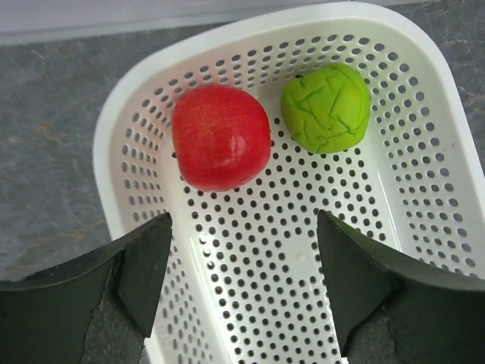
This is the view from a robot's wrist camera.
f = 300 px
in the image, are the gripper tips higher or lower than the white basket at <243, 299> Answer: higher
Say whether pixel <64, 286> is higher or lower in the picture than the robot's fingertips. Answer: lower
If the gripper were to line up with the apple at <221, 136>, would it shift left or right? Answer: left
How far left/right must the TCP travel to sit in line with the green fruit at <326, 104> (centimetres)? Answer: right: 5.7 cm
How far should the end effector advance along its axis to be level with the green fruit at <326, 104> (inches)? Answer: about 3.7 in
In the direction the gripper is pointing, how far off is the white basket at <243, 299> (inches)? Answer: about 0.4 in
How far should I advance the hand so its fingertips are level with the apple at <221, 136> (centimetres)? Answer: about 6.7 cm
